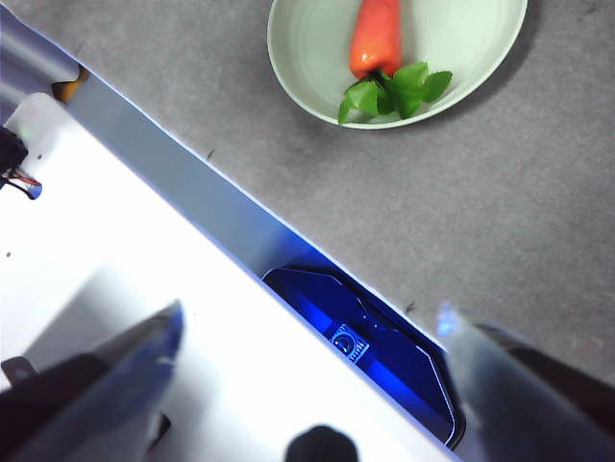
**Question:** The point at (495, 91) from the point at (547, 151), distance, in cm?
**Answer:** They're about 5.8 cm apart.

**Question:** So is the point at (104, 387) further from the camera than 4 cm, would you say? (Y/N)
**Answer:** Y

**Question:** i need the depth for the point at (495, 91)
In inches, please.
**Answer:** It's about 12.6 in away.

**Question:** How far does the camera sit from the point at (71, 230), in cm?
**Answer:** I'd estimate 42.4 cm.

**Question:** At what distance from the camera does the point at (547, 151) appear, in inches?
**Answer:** 11.8 in.

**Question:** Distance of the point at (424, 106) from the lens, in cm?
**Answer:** About 31.9 cm.

